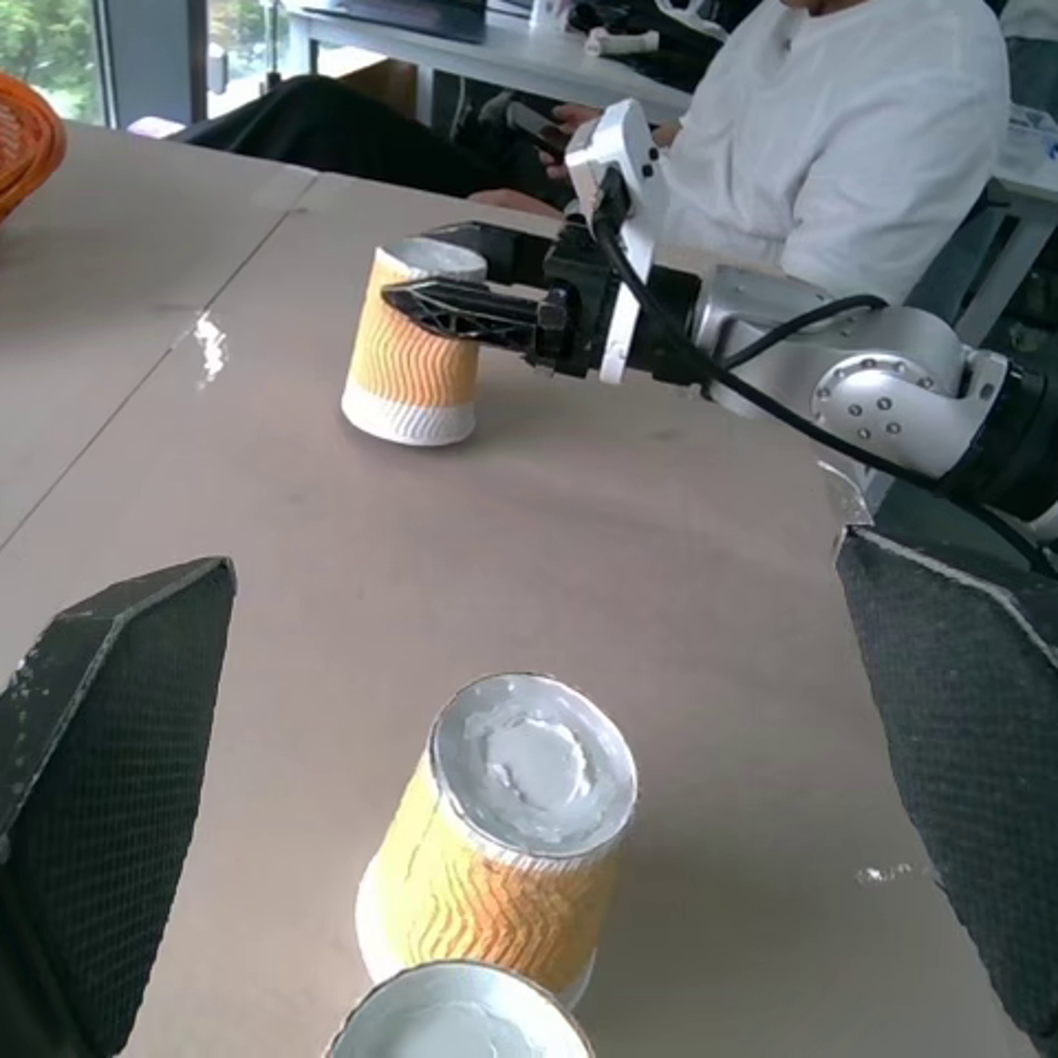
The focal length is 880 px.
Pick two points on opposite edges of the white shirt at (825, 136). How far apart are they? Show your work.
Real size ≈ 34.3 cm
Edges: (681, 117), (996, 159)
Size in the image = sqrt((996 - 681)^2 + (159 - 117)^2) = 318 px
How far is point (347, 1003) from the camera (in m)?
0.235
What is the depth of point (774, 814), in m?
0.298
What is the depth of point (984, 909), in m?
0.075
